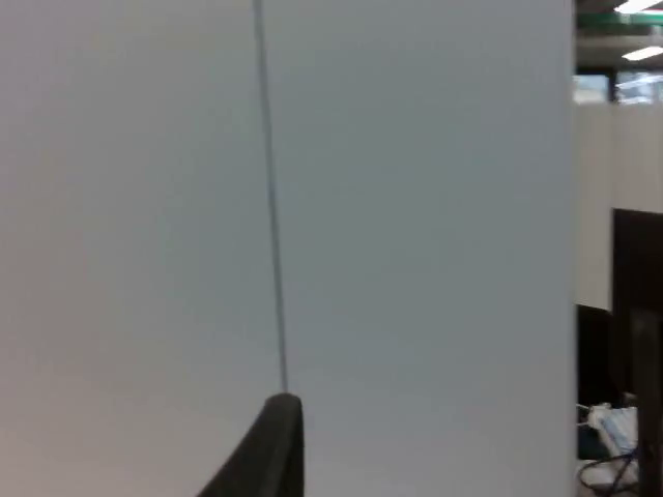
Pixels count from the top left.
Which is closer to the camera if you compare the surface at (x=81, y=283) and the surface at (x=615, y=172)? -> The surface at (x=81, y=283)
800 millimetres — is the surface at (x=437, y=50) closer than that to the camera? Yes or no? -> Yes
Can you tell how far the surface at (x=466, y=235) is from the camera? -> Approx. 485 millimetres
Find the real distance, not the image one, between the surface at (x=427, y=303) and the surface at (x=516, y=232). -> Approx. 88 millimetres
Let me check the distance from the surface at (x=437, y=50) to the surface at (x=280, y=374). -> Approx. 267 millimetres
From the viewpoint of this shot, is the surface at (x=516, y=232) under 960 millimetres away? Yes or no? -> Yes
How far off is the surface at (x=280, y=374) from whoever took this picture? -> Approx. 485 millimetres
